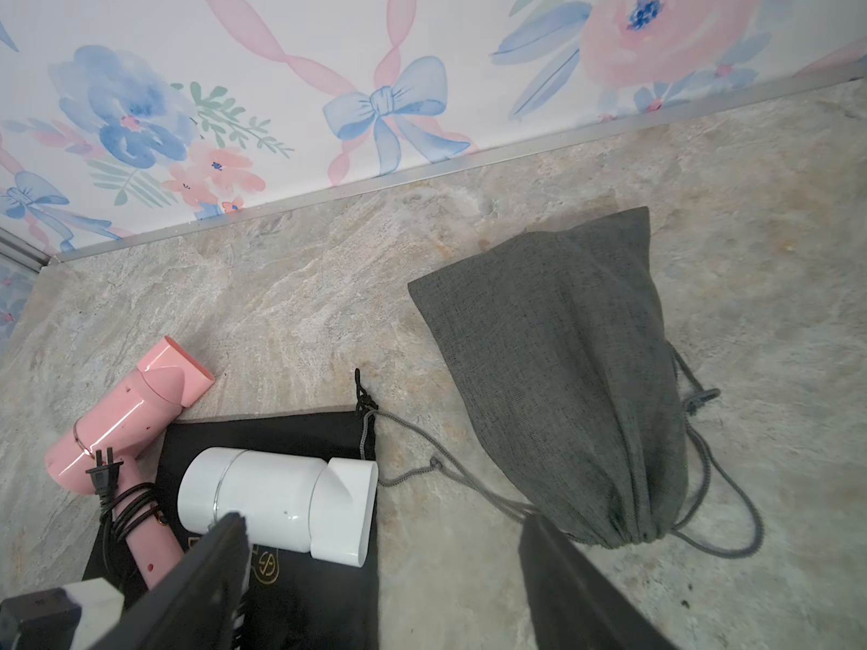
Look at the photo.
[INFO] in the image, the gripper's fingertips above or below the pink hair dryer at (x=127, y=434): Below.
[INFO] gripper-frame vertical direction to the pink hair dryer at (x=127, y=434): Down.
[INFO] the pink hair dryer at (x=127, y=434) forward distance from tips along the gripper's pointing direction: 0.216 m.
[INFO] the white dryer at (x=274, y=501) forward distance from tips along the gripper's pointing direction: 0.147 m.
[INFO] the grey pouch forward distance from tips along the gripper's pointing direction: 0.159 m.
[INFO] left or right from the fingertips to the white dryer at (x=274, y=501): Left.
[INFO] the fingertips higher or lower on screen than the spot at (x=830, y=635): Higher.
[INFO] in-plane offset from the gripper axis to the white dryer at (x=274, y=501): Left 0.097 m, down 0.171 m.
